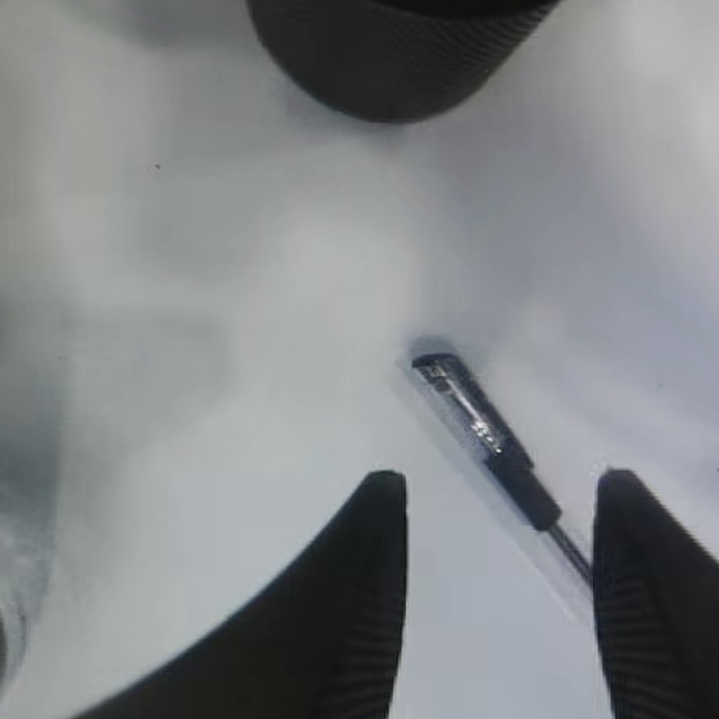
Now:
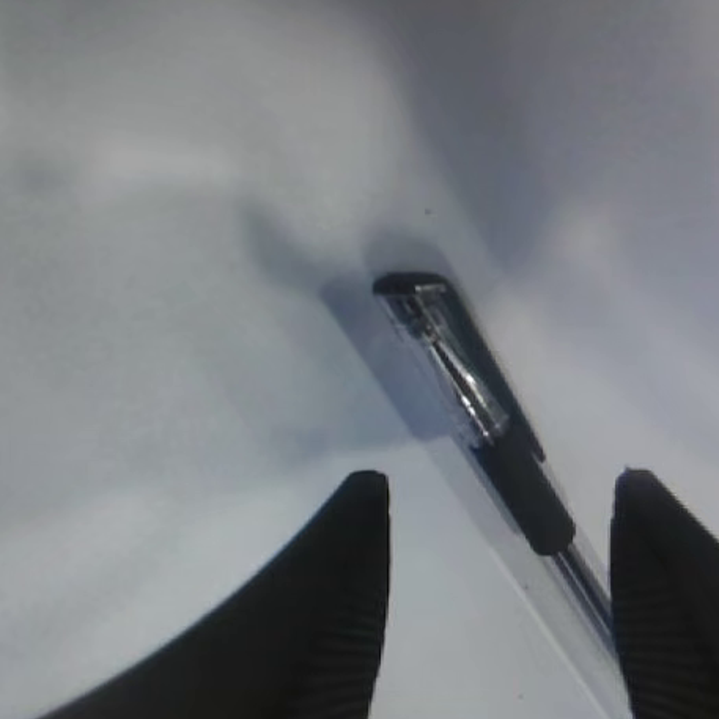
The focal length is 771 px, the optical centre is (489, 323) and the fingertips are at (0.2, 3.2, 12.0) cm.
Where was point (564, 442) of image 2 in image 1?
[544, 455]
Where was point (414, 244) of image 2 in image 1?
[437, 338]
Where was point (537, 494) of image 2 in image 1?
[529, 486]
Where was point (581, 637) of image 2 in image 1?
[571, 586]
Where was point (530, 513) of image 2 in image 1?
[527, 499]
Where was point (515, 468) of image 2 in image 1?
[513, 473]
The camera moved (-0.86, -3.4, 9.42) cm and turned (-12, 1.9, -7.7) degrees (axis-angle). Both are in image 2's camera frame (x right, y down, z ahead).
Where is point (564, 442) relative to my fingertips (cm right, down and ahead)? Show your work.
Same point in image 1: (544, 455)
Lens distortion: small
With the camera's turn undone = (544, 455) rotated by (12, -1.9, 7.7) degrees = (511, 297)
Shift in y = 297 − 442 = -145 px
Pixels from centre = 297 − 323 = -26 px
Depth = (focal length × move down − pixels from centre × move ahead) / shift = (771 × (-3.4) − (-26) × 9.42) / (-145) = (-2621.4 − (-244.92)) / (-145) = -2376.48 / (-145) = 16.4 cm
Right of the camera = (x − centre x) × depth / focal length = (564 − 489) × 16.4 / 771 = 1.6 cm
Down from the camera = (y − centre y) × depth / focal length = (442 − 323) × 16.4 / 771 = 2.5 cm
From the fingertips = (right, down, depth) − fingertips = (1.6, 2.5, 16.4) − (0.2, 3.2, 12.0) = (1.4, -0.7, 4.4) cm
Would the fingertips close on that exact spot? no
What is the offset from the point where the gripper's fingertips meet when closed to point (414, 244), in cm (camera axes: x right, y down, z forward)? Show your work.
Same point in image 1: (437, 338)
Lens distortion: small
With the camera's turn undone = (437, 338) rotated by (12, -1.9, 7.7) degrees = (419, 166)
Shift in y = 166 − 244 = -78 px
Pixels from centre = 166 − 323 = -157 px
Depth = (focal length × move down − pixels from centre × move ahead) / shift = (771 × (-3.4) − (-157) × 9.42) / (-78) = (-2621.4 − (-1478.94)) / (-78) = -1142.46 / (-78) = 14.6 cm
Right of the camera = (x − centre x) × depth / focal length = (414 − 489) × 14.6 / 771 = -1.4 cm
Down from the camera = (y − centre y) × depth / focal length = (244 − 323) × 14.6 / 771 = -1.5 cm
From the fingertips = (right, down, depth) − fingertips = (-1.4, -1.5, 14.6) − (0.2, 3.2, 12.0) = (-1.6, -4.7, 2.6) cm
Would the fingertips close on that exact spot? no
